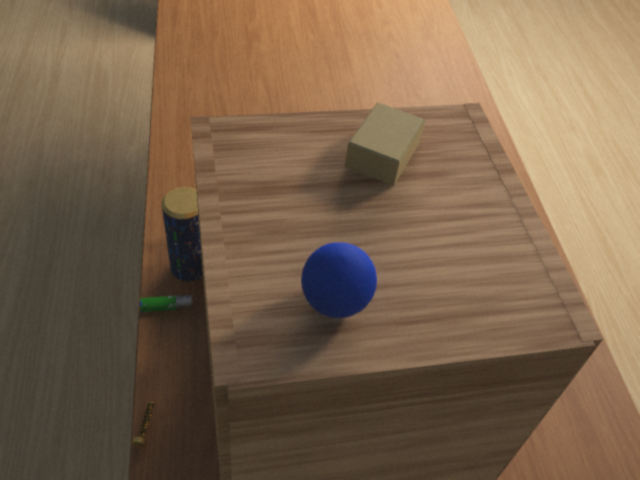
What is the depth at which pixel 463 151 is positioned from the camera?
0.563 metres

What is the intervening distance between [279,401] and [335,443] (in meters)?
0.091

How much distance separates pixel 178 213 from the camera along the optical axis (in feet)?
2.617

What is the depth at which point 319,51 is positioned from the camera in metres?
1.275

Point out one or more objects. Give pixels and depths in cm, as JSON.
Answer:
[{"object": "block", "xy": [384, 143], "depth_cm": 51.9}, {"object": "bolt", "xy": [143, 428], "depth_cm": 74.9}]

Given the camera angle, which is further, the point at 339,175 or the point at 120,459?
the point at 120,459

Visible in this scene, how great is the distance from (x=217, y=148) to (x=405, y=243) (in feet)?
0.564

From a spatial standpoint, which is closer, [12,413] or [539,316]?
[539,316]

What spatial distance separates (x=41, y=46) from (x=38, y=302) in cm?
105.6

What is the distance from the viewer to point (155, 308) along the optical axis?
0.852m

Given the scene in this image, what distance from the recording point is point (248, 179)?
0.519m

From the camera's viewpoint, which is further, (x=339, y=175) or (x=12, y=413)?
(x=12, y=413)

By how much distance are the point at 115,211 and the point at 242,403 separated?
1456 millimetres

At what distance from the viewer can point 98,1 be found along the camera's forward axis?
2423 millimetres

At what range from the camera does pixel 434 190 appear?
0.529 metres

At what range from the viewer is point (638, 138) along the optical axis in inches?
85.42

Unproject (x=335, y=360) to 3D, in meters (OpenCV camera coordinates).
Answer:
(0.010, 0.076, 0.421)

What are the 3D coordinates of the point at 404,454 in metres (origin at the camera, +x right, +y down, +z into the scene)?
(0.068, 0.172, 0.535)
